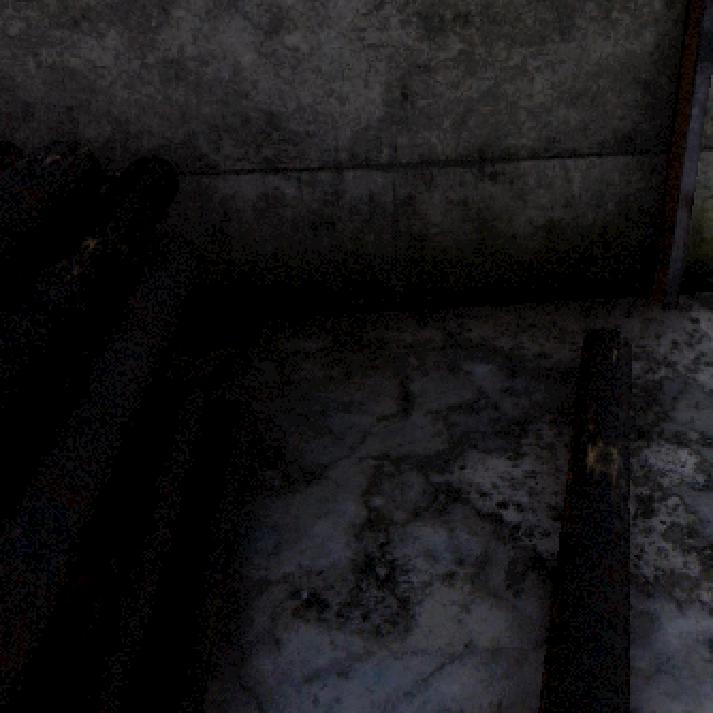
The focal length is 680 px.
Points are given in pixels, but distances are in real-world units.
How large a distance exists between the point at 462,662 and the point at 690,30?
4.03 metres

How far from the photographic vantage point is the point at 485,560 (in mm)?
3261

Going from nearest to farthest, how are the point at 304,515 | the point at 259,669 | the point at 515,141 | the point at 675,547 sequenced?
the point at 259,669 < the point at 675,547 < the point at 304,515 < the point at 515,141

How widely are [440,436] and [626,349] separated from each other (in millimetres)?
1303

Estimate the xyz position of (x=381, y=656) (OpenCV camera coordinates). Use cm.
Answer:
(11, 116, 292)

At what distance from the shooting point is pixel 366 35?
4.26m

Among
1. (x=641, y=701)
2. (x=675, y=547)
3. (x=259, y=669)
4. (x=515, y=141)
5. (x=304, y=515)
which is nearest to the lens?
(x=641, y=701)

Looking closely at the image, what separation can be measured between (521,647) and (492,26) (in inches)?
142

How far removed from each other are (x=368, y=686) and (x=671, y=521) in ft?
5.35

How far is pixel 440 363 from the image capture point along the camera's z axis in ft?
15.3

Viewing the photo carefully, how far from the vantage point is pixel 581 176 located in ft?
15.6

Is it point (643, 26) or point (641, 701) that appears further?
point (643, 26)

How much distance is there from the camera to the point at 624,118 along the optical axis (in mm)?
4530

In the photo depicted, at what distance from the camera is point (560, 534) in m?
3.13

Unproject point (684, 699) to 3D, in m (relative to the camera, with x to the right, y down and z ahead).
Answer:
(1.23, 1.25, 2.65)

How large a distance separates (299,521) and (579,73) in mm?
3379

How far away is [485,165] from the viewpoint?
472 centimetres

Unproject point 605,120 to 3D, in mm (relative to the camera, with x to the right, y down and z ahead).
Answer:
(1773, -1682, 4539)

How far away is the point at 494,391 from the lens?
4.36m

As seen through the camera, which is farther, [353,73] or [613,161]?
[613,161]

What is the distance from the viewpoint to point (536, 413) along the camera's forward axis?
4140 mm

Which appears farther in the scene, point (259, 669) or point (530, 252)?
point (530, 252)

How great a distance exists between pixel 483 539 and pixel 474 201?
2.51 metres
